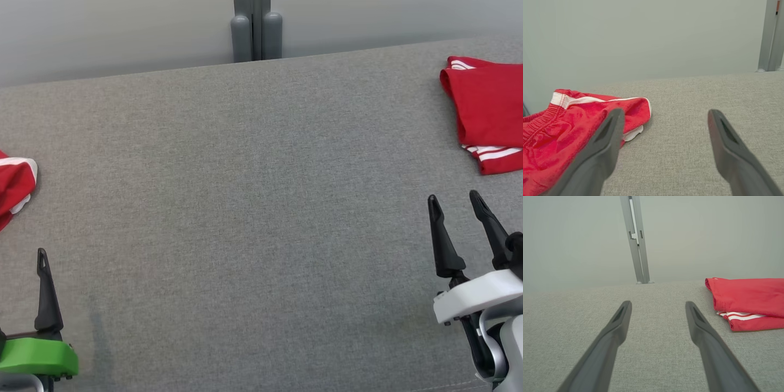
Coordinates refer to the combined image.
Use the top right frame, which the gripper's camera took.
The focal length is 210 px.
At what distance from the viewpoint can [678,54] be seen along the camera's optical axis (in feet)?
2.330

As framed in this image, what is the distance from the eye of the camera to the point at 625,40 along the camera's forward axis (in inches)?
27.75

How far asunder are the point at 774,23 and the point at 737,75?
34.7 centimetres

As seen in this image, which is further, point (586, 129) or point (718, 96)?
point (718, 96)

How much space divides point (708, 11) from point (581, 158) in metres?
0.652

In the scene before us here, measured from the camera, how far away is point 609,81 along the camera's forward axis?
0.787 metres

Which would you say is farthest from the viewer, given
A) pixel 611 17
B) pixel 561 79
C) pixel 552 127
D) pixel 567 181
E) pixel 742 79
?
pixel 561 79

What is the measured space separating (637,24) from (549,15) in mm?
293

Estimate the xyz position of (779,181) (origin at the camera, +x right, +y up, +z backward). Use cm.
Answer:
(12.5, -8.2, -19.8)

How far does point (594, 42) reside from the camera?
0.720 meters

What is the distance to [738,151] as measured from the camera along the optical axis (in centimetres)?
7.9

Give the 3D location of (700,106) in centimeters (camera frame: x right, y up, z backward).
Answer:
(7.4, -1.3, -32.3)

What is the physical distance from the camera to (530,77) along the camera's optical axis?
0.818 m

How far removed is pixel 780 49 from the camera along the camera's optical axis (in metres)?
0.667

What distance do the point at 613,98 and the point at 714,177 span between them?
0.618ft

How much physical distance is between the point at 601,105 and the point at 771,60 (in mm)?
622

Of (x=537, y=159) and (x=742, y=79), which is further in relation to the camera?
(x=742, y=79)

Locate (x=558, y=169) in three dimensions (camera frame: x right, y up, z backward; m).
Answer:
(-0.096, -0.073, -0.209)

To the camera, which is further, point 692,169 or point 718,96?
point 718,96

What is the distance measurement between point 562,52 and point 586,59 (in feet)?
0.294

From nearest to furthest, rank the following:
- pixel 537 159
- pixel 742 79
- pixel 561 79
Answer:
pixel 537 159, pixel 742 79, pixel 561 79

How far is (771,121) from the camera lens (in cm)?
27.1

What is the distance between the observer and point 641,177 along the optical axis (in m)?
0.225
